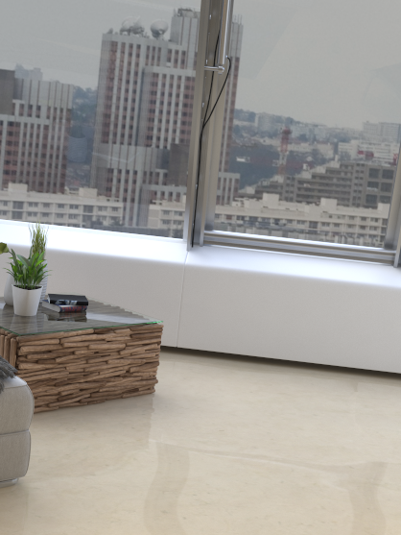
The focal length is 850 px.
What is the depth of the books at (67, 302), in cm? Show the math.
Endpoints: (41, 302), (88, 305)
Actual span ≈ 27.3 cm
Span in the image = sqrt((88 - 41)^2 + (305 - 302)^2) = 47 px
Depth = focal length * actual span / span in the image = 850 * 27.3 / 47 = 493.7 cm
